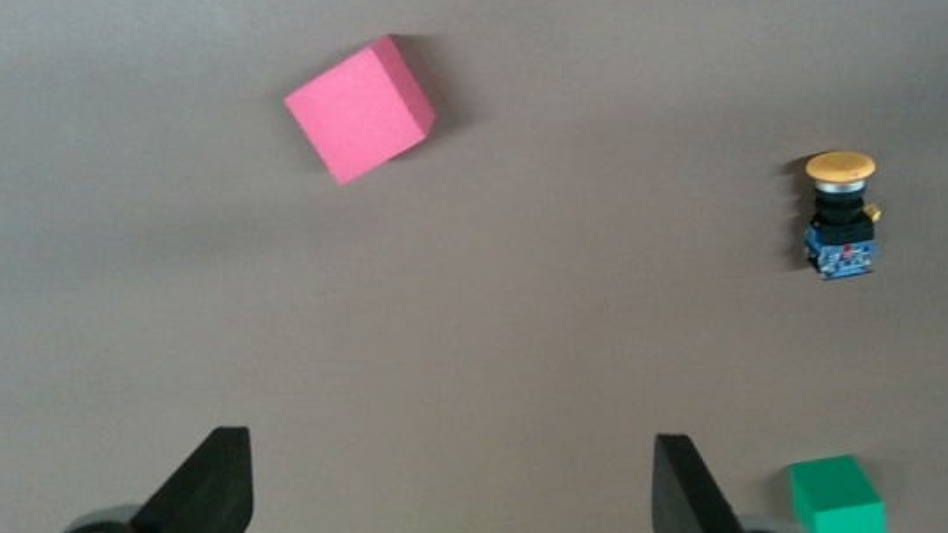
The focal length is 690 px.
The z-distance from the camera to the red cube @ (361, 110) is 15.1 inches.
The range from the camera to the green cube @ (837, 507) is 19.1 inches.
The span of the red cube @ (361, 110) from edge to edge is 2.9 inches.
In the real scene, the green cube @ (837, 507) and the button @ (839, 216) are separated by 8.6 inches, point to point.
